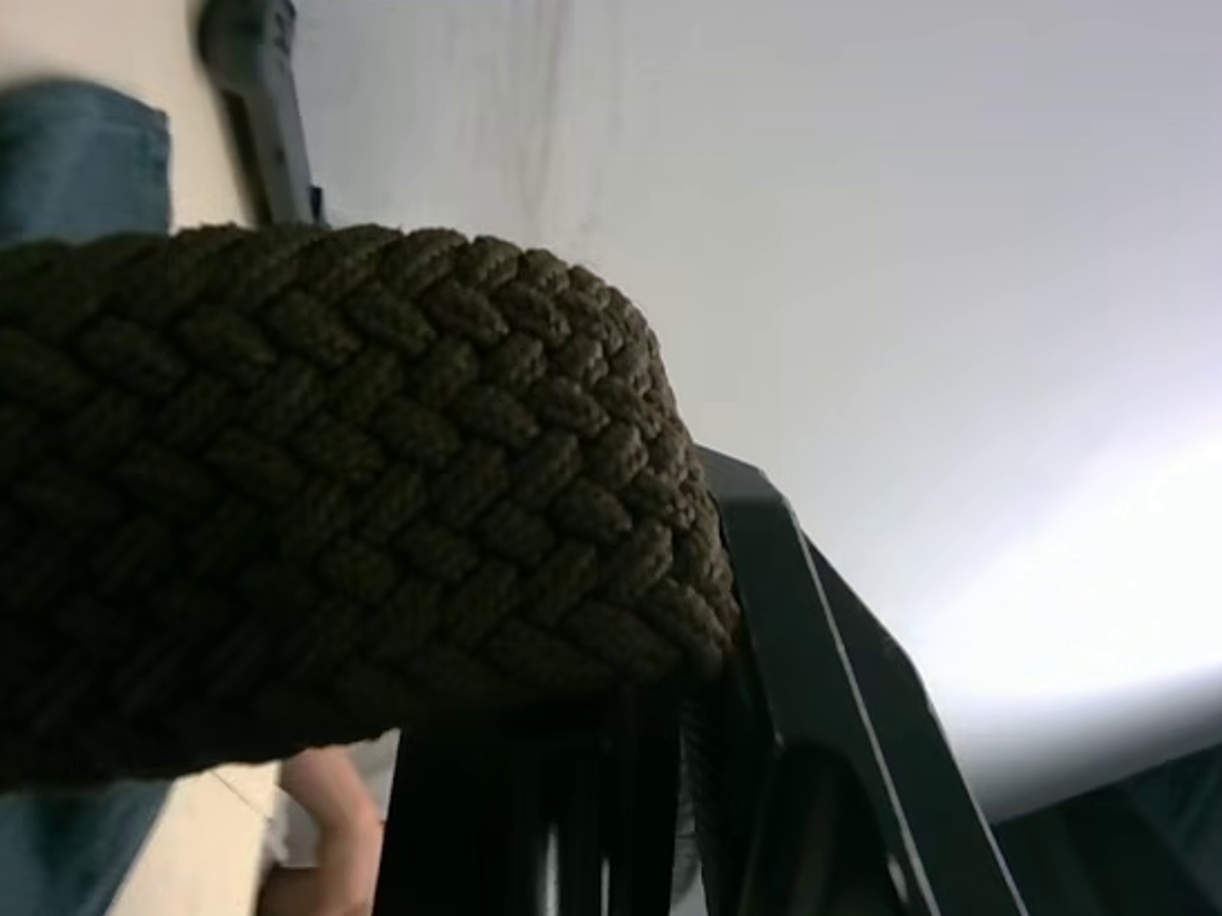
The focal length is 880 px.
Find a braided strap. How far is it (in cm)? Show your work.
Position in the image: (233, 494)
Edges: (266, 232), (311, 746)
Apparent size = √((311 − 266)² + (746 − 232)²) = 516 px
True size ≈ 3.6 cm
Distance = focal length × true size / apparent size = 880 × 3.6 / 516 = 6.1 cm
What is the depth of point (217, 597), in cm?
5.7
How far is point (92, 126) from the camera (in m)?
0.311
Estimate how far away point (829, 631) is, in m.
0.064
